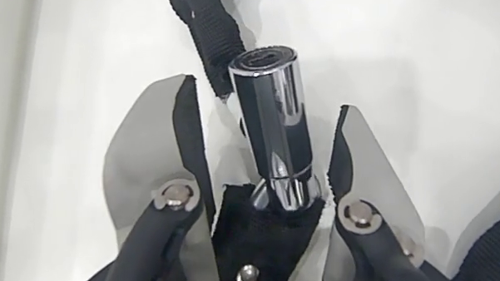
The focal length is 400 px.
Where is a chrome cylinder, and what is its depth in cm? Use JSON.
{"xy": [264, 75], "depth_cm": 10.3}
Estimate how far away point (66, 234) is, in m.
0.152
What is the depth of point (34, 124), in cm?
16.0
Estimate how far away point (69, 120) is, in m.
0.157
